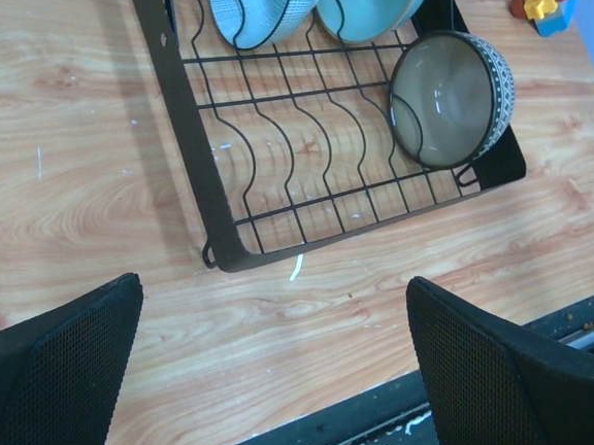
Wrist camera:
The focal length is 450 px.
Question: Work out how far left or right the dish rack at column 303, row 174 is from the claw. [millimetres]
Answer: To line the gripper up with the dish rack, it needs to move 22 millimetres right.

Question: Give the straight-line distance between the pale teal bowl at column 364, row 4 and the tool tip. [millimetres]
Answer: Right now, the pale teal bowl at column 364, row 4 is 348 millimetres from the gripper tips.

